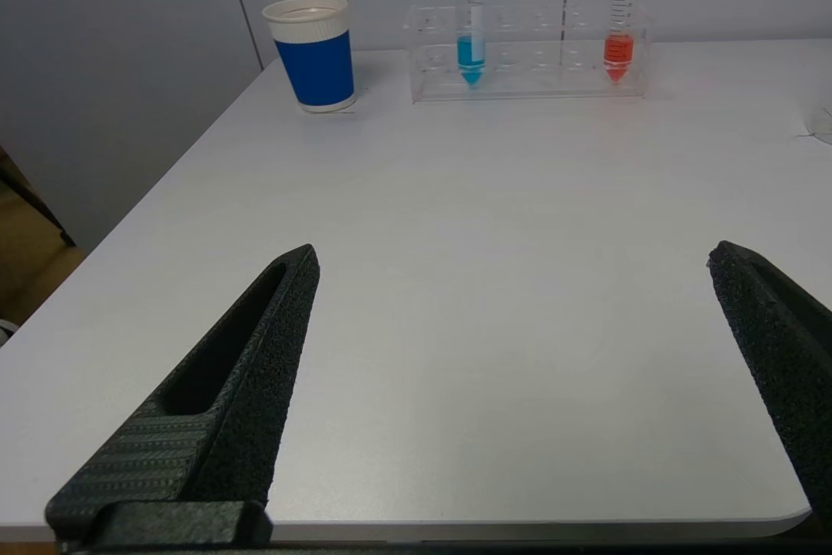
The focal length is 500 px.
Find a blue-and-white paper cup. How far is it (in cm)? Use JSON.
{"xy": [316, 74], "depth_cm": 47.2}
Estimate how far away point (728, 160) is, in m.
0.413
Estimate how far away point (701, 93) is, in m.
0.515
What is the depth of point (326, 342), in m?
0.278
